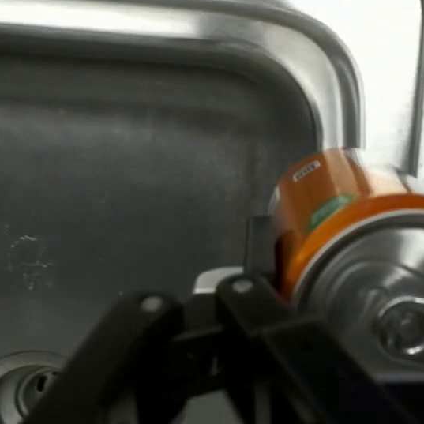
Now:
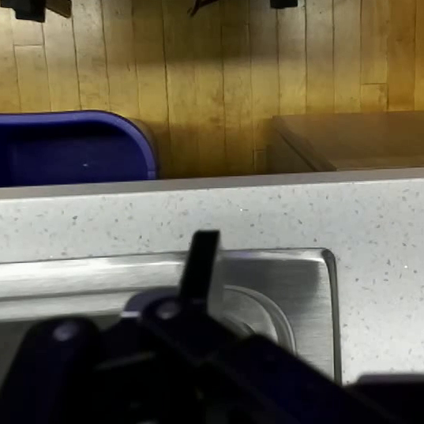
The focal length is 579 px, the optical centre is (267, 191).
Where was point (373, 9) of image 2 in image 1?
out of view
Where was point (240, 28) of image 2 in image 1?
out of view
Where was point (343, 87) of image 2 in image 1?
hidden
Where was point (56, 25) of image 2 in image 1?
out of view
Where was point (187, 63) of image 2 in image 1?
out of view
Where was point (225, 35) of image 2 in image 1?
out of view
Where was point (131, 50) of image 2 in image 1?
out of view
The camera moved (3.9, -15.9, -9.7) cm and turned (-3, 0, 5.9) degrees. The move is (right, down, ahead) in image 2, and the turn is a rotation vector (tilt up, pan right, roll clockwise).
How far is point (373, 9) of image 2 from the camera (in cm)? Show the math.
Same point in image 1: out of view, so can't triangulate
Depth by eye ≈ 121.8 cm
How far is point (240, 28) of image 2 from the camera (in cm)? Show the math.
Same point in image 1: out of view, so can't triangulate
Depth by eye ≈ 119.2 cm
